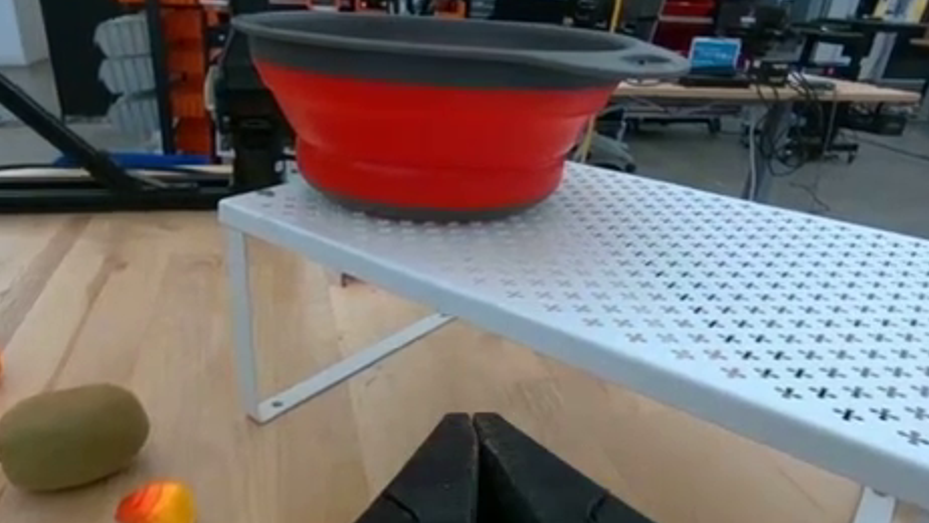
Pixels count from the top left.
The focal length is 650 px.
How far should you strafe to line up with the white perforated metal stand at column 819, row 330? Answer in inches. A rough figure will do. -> right by 5 inches
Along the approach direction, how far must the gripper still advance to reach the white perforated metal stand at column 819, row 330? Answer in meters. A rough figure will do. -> 0.12 meters
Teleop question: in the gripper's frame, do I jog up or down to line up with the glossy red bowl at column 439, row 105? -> up
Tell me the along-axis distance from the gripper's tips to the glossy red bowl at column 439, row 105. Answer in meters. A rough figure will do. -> 0.16 meters
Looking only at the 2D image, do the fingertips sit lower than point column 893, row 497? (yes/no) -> no
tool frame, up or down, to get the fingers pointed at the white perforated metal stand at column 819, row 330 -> down
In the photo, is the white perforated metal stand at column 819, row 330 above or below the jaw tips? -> above
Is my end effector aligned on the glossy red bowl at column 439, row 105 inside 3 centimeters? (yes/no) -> no
